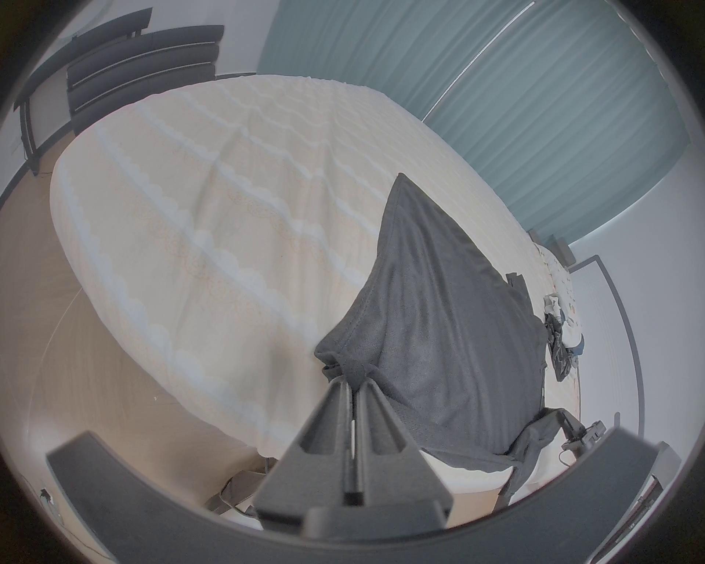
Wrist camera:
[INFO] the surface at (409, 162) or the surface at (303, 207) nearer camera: the surface at (303, 207)
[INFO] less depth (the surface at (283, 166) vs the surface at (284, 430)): the surface at (284, 430)
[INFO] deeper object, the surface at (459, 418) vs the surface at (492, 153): the surface at (492, 153)
